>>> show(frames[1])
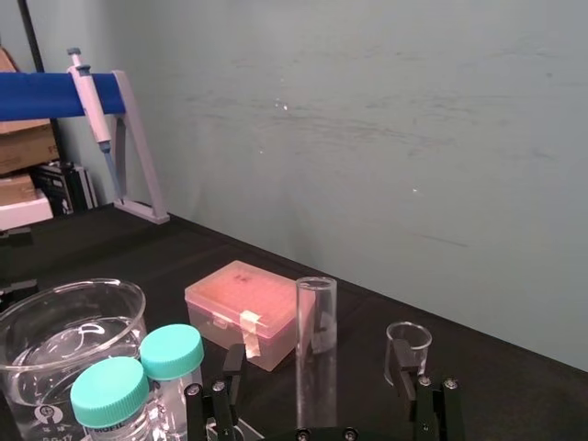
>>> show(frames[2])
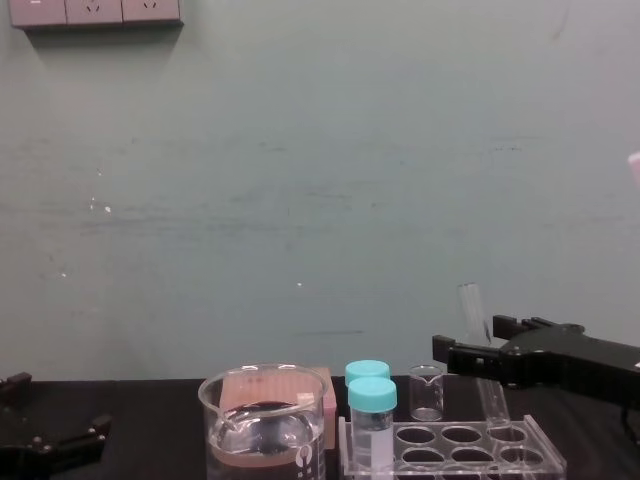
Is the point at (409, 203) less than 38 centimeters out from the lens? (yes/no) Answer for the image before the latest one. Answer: no
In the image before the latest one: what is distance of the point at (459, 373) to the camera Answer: The distance between the camera and the point at (459, 373) comes out to 35 centimeters.
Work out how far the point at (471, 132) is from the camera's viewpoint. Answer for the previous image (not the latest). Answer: Measured from the camera, the point at (471, 132) is 61 centimeters away.
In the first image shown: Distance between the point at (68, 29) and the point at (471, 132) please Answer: The point at (68, 29) and the point at (471, 132) sit about 148 centimeters from each other.
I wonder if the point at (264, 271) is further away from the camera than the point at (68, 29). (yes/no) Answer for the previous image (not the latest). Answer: no
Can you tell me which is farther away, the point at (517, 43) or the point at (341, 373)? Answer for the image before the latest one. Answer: When the point at (517, 43) and the point at (341, 373) are compared by camera distance, the farther is the point at (517, 43).
